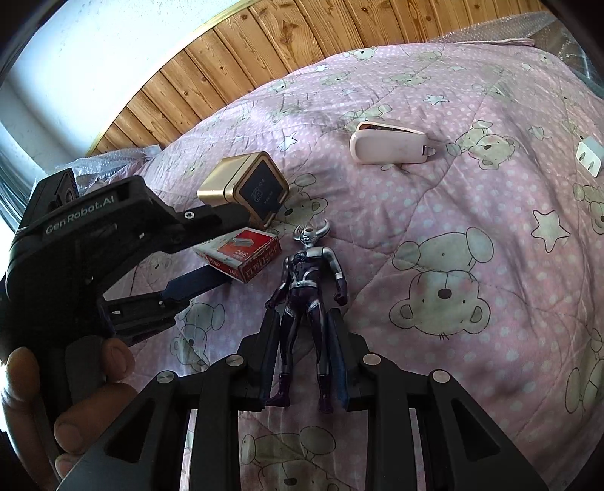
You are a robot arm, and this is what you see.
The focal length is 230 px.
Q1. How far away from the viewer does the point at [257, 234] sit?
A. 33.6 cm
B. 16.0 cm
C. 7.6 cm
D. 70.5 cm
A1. B

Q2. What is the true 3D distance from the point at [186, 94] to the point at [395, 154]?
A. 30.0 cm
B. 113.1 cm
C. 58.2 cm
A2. C

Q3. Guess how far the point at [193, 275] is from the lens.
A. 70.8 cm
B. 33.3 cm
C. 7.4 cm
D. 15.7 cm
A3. D

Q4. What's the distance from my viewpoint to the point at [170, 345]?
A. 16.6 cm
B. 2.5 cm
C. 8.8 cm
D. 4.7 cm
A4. A

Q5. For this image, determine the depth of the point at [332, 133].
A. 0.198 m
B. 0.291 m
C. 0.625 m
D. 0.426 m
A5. A

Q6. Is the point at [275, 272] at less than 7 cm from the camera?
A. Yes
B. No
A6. B

